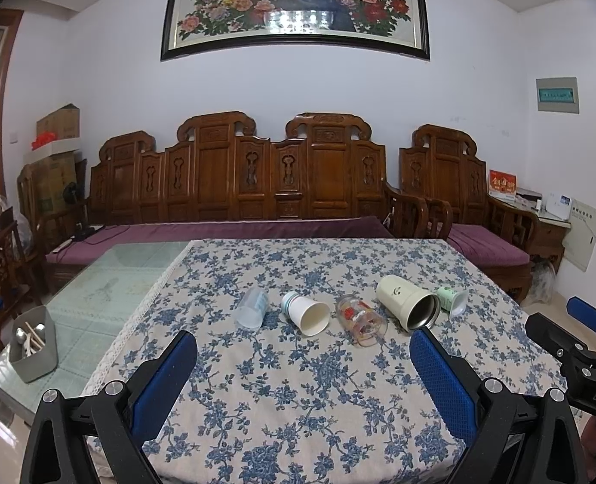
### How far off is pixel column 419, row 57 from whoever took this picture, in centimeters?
132.1

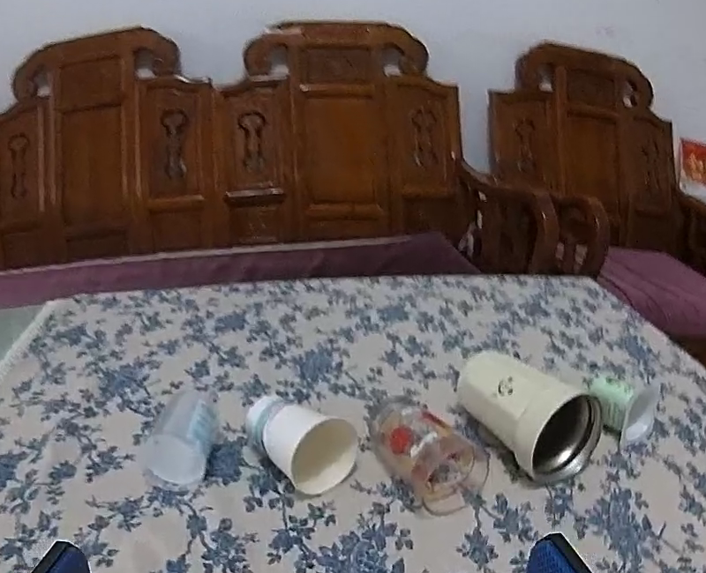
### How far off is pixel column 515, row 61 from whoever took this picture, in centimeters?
156.9

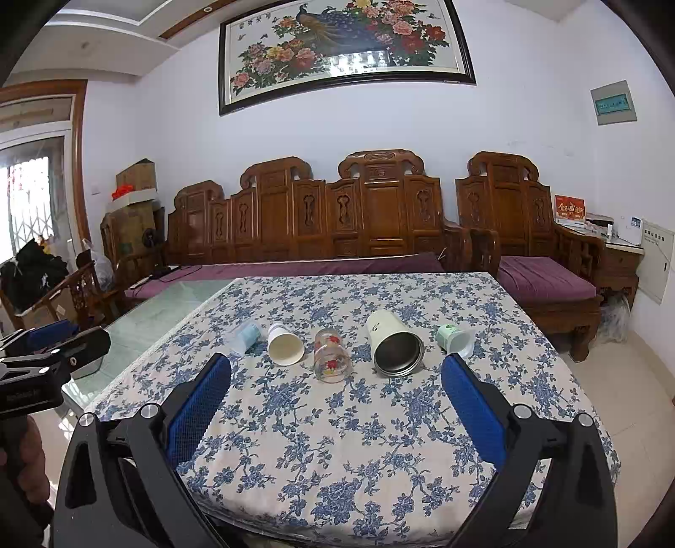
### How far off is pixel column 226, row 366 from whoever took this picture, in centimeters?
10.6

